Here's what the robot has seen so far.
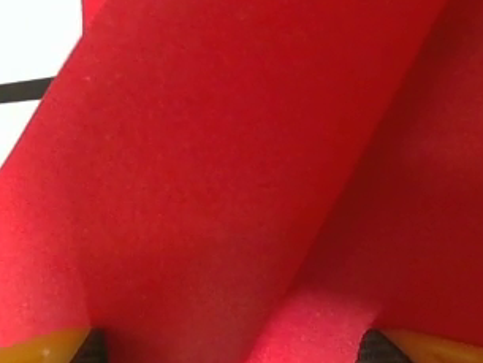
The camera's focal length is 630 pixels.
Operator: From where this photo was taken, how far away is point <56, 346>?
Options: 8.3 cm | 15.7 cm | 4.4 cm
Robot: 8.3 cm
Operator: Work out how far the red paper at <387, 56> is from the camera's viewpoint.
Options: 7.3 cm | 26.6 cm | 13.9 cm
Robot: 7.3 cm
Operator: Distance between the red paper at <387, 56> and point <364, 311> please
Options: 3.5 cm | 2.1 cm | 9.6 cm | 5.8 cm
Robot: 3.5 cm
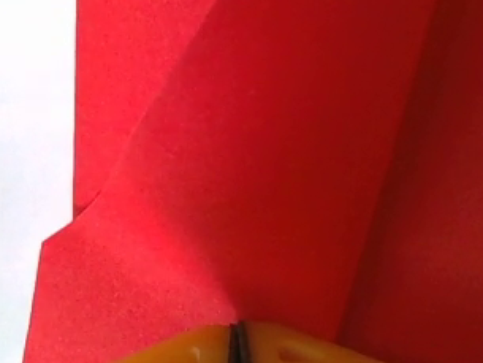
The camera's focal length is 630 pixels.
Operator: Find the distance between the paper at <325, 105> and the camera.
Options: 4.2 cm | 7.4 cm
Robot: 7.4 cm
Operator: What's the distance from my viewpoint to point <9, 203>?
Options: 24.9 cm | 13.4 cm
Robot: 13.4 cm
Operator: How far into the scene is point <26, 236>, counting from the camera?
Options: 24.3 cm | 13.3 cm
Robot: 13.3 cm
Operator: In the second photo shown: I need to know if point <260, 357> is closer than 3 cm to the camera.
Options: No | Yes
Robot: No
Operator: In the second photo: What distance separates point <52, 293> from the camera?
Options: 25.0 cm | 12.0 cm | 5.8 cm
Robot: 12.0 cm
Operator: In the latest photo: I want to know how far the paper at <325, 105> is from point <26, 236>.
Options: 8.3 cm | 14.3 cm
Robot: 8.3 cm
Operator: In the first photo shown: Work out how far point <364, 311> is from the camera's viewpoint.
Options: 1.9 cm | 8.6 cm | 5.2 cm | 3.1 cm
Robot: 8.6 cm
